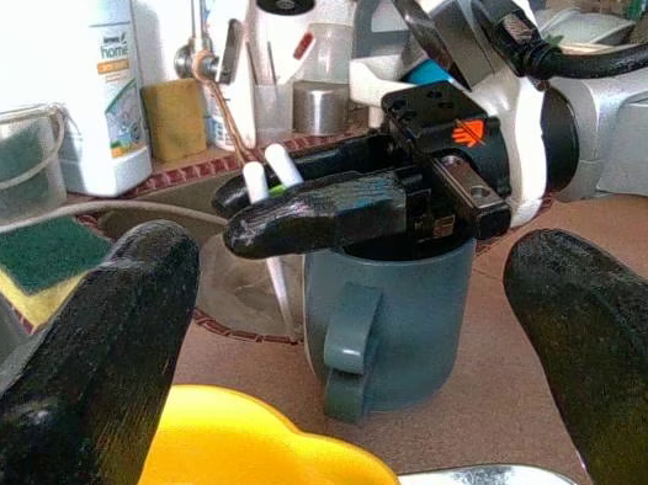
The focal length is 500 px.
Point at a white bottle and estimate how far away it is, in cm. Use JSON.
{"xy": [105, 154], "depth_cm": 46.9}
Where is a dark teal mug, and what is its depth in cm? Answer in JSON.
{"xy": [383, 318], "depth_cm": 21.1}
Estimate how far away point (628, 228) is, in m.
0.440
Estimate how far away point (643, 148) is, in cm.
19.1
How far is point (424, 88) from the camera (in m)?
0.208
